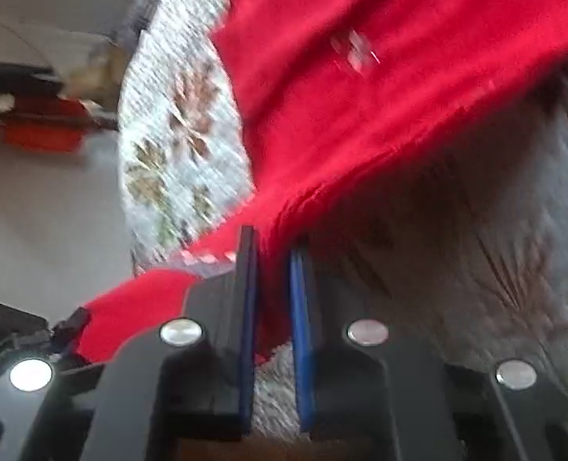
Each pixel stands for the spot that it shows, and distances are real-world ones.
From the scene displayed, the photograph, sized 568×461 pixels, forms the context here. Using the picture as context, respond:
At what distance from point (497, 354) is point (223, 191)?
16.71 inches

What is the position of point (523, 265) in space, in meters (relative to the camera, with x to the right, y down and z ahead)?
(0.163, 0.031, 0.301)

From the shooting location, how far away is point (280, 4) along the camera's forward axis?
47.9 cm

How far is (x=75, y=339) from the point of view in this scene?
1.229 ft

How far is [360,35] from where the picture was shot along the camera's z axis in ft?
1.307

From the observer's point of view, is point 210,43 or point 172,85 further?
point 172,85

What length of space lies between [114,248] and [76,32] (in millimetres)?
1444

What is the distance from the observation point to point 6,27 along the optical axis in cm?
238.2

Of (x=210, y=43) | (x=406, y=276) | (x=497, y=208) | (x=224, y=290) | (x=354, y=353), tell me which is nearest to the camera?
(x=354, y=353)

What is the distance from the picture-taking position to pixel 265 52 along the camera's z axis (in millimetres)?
523

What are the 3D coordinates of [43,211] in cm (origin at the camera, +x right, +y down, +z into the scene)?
(-128.9, -5.2, 236.7)

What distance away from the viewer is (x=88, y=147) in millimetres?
2564

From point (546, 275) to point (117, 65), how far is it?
2.804 metres

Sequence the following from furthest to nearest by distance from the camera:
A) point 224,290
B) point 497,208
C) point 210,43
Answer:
1. point 210,43
2. point 497,208
3. point 224,290

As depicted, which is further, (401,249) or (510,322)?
(401,249)

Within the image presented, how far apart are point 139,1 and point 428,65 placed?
7.839 feet

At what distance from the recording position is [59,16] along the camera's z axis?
2566 mm

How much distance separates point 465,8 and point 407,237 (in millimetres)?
188

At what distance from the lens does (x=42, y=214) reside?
236.0 centimetres

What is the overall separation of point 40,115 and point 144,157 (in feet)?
5.464

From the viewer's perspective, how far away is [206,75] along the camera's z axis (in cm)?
66.9

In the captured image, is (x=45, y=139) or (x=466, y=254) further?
(x=45, y=139)

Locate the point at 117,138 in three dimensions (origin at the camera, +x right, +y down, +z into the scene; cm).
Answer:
(-98.7, -52.0, 268.0)
